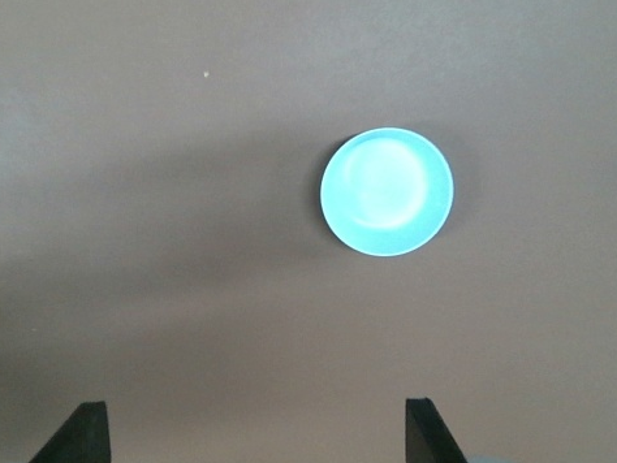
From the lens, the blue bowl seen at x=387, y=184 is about 48.4 centimetres away.
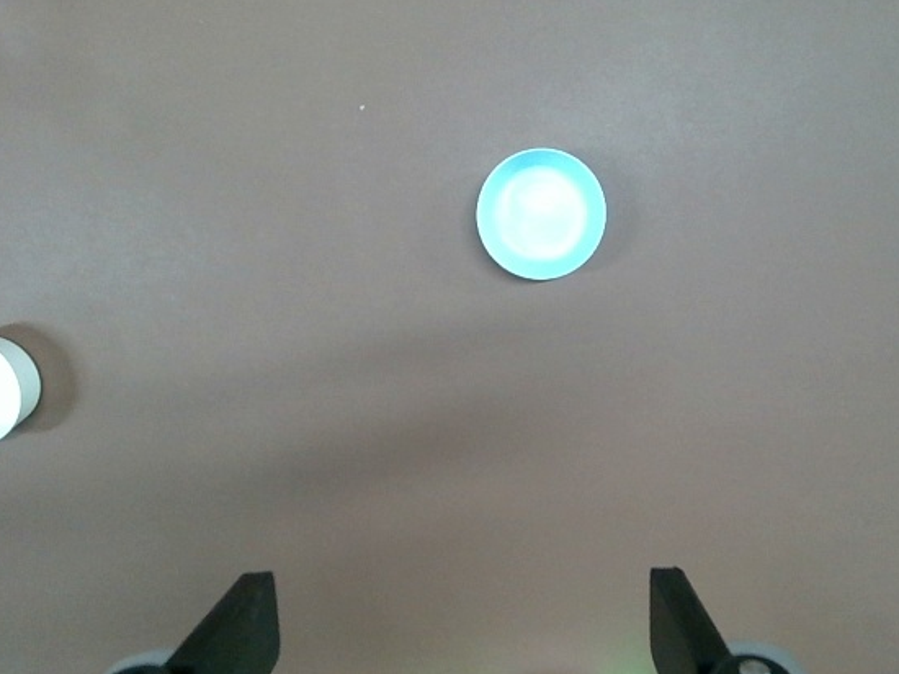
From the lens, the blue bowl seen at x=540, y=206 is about 61.8 centimetres away.
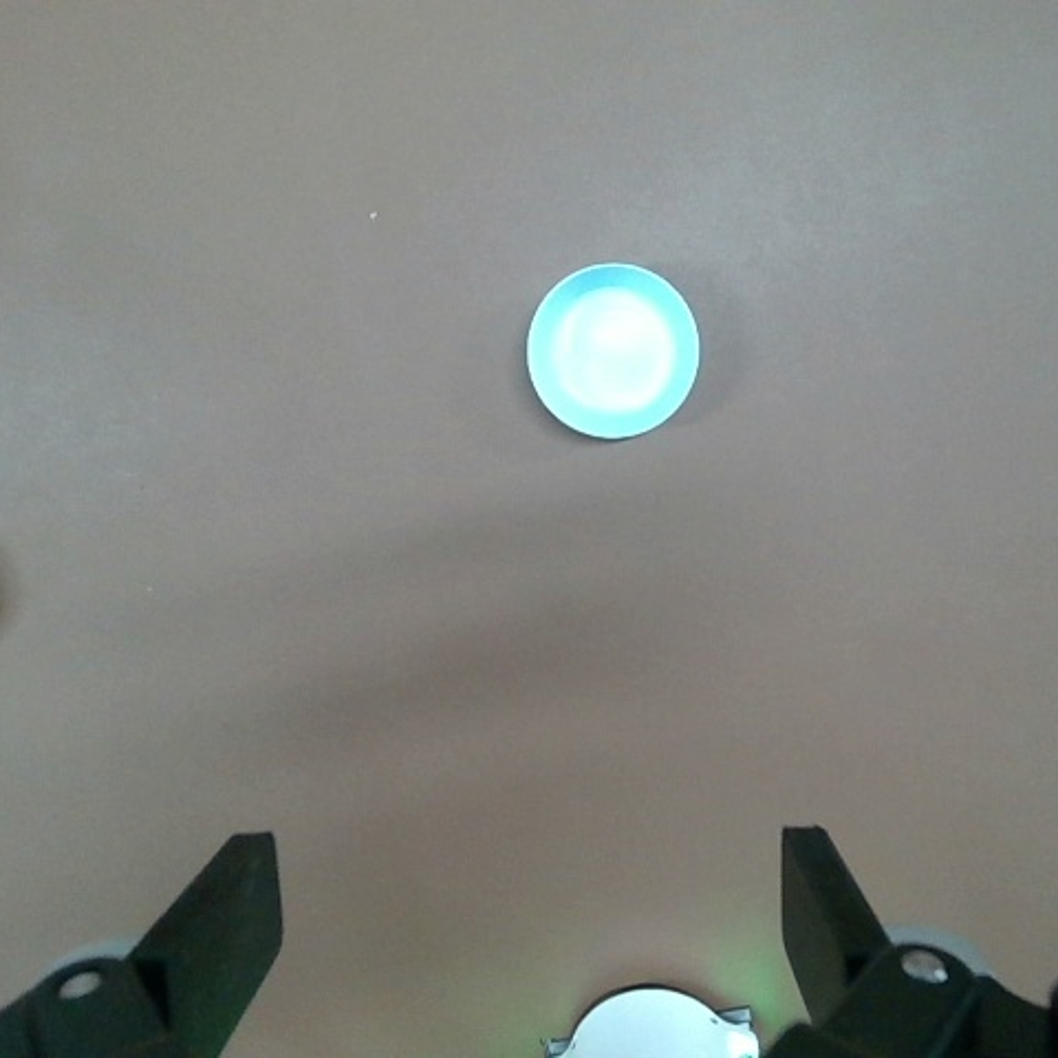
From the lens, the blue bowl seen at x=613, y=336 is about 62.5 centimetres away.
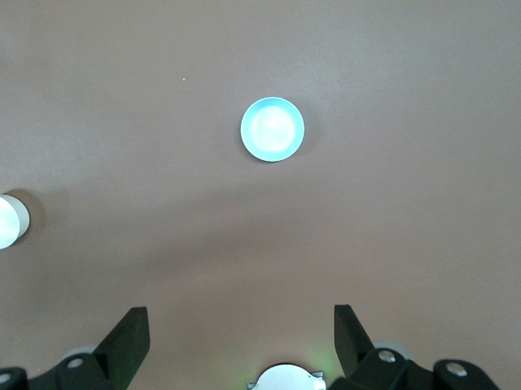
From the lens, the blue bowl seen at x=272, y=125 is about 62.6 centimetres away.
